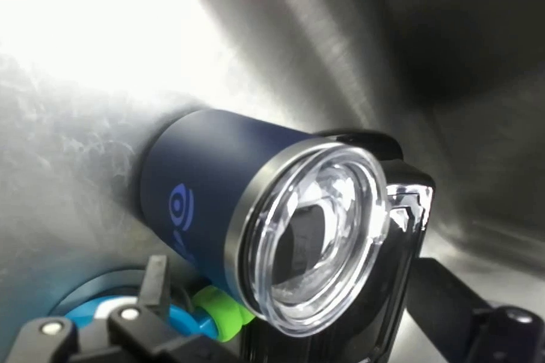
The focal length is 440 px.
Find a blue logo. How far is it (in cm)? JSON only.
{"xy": [181, 196], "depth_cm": 20.9}
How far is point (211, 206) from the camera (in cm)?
18.9
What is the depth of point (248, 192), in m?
0.174
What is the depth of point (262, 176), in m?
0.174
